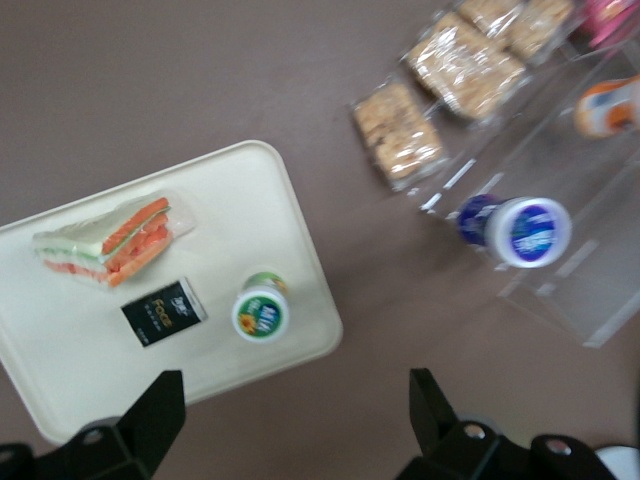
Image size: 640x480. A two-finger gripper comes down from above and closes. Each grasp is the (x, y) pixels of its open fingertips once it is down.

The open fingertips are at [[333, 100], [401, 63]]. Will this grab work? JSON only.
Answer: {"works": false, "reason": "misses"}

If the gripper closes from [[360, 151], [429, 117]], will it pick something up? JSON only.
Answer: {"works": true}

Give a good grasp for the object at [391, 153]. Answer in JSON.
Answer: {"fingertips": [[360, 150], [430, 117]]}

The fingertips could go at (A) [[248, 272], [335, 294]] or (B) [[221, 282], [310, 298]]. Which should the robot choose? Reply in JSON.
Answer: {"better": "B", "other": "slips"}

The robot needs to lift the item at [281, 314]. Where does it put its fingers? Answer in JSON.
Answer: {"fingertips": [[226, 299], [297, 314]]}

